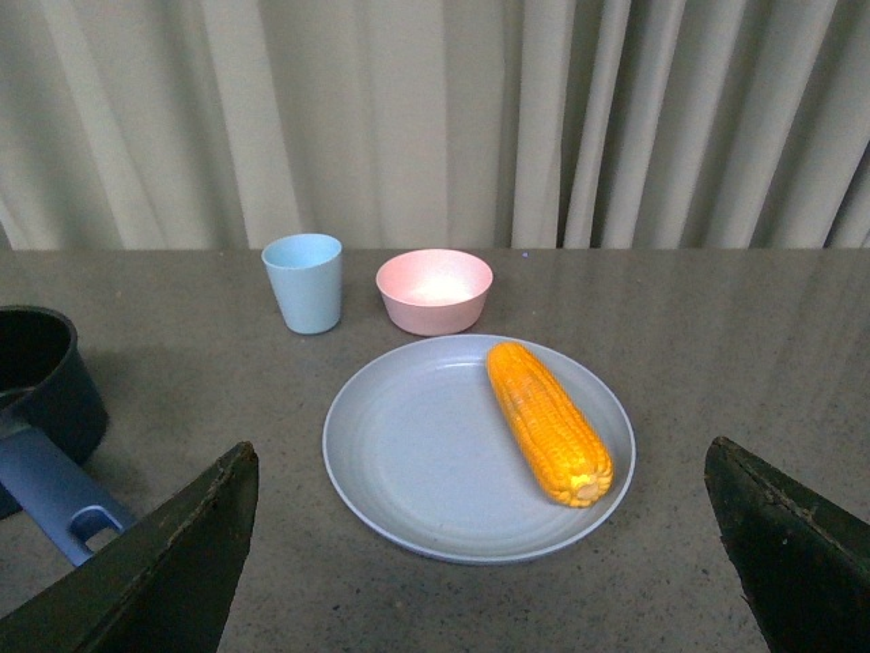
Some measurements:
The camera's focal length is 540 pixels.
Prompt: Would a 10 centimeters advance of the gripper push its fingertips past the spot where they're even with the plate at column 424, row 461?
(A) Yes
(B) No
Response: B

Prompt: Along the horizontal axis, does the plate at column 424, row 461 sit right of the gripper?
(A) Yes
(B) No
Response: B

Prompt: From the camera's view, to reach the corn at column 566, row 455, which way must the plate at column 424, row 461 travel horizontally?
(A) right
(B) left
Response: A

